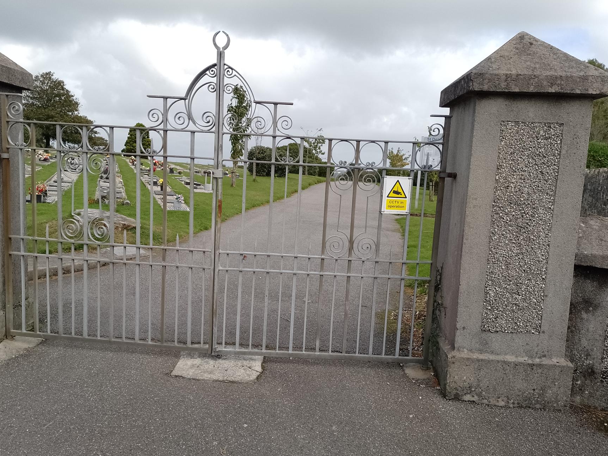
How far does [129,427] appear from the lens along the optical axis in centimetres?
335

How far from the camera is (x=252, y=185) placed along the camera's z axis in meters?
18.2

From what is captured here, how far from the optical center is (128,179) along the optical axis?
1501 cm

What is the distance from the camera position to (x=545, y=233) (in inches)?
157

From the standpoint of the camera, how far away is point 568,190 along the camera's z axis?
393 cm

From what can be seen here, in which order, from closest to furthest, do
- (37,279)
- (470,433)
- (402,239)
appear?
1. (470,433)
2. (37,279)
3. (402,239)

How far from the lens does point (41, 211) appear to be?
9696 millimetres

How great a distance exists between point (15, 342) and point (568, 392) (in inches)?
197

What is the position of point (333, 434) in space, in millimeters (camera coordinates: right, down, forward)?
(212, 1482, 3469)

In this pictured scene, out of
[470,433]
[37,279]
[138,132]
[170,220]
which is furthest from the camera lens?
[170,220]

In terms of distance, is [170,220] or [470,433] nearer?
[470,433]

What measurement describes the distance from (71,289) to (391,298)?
4.40m

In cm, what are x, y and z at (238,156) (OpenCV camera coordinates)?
(-76, -82, 560)

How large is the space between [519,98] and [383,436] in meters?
2.76

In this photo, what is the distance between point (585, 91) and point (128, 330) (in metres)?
4.81

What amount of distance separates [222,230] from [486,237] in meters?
8.25

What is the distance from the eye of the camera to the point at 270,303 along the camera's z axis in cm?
652

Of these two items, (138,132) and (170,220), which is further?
(170,220)

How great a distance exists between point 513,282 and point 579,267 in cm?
58

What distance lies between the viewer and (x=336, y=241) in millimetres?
4498

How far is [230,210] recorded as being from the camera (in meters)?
14.5

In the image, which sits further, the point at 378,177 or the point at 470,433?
the point at 378,177

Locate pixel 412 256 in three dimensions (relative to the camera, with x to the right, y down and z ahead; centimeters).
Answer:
(234, 62, 1064)
